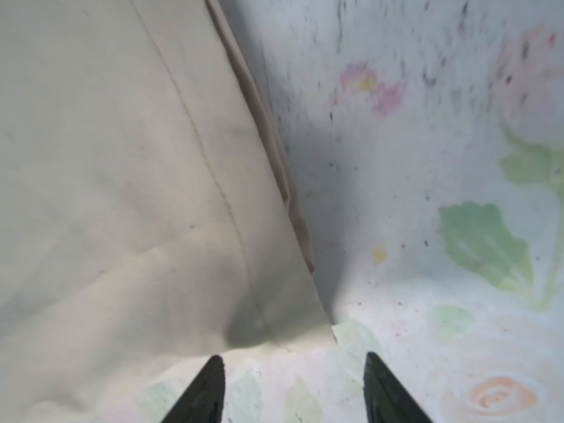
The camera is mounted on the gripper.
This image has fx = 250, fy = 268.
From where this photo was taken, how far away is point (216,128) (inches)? 4.3 inches.
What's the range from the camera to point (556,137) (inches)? 3.8 inches.
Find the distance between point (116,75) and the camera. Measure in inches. 4.1 inches.
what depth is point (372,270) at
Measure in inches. 4.6 inches.
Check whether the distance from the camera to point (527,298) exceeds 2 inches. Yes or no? Yes.
